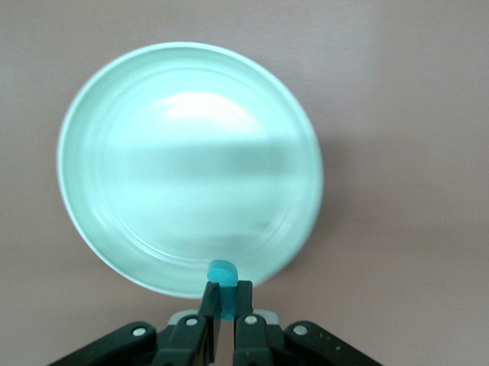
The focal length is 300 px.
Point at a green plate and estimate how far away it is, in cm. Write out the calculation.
Pixel: (107, 152)
Edges: (62, 197), (316, 138)
Size in pixels = √((316 - 62)² + (197 - 138)²) = 261 px
Actual size ≈ 19.8 cm
Distance = focal length · actual size / size in pixels = 300 · 19.8 / 261 = 22.8 cm
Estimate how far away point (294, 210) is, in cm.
23.8
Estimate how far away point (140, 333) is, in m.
0.11
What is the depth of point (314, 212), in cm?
22.7
